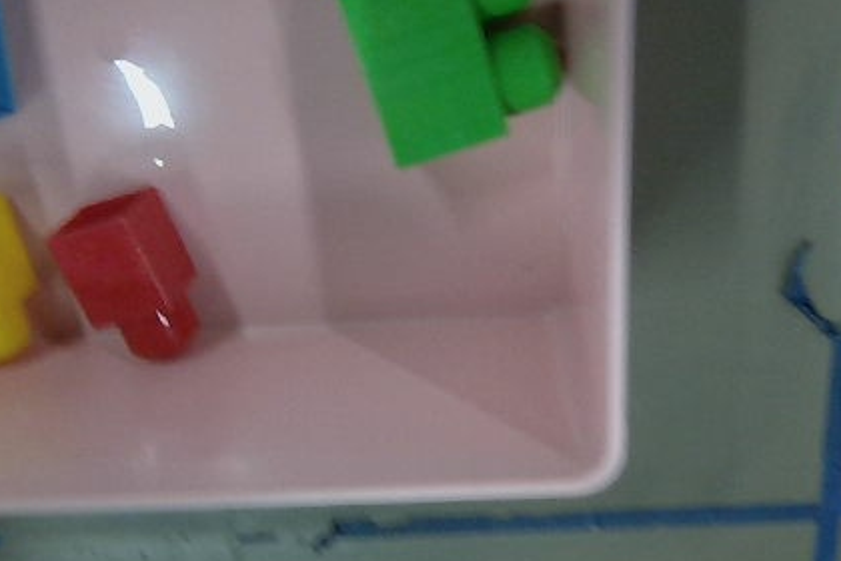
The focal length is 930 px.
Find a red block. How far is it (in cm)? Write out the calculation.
Location: (121, 257)
Opposite edges: (95, 202), (173, 358)
Size in the image = sqrt((173 - 95)^2 + (358 - 202)^2) = 174 px
Physical size: about 6.2 cm
Distance = focal length * physical size / size in the image = 930 * 6.2 / 174 = 33.1 cm
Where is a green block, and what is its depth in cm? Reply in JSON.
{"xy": [447, 87], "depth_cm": 28.3}
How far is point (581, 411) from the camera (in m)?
0.282
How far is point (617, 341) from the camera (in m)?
0.246
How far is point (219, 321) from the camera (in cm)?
35.6
